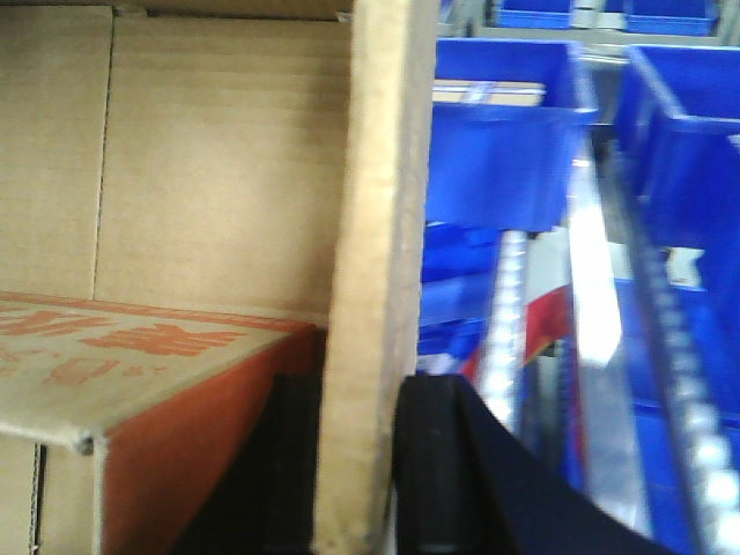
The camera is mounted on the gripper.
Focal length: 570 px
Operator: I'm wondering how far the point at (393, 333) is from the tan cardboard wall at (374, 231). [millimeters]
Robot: That's roughly 18mm.
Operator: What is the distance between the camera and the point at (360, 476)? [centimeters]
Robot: 7.8cm or so.
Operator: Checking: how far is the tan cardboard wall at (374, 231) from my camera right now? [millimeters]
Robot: Estimated at 83mm.
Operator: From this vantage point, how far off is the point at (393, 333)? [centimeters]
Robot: Estimated at 9.0cm.
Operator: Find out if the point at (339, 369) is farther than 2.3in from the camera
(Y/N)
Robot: Y.
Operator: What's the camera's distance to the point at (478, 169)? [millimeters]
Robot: Roughly 677mm from the viewpoint.
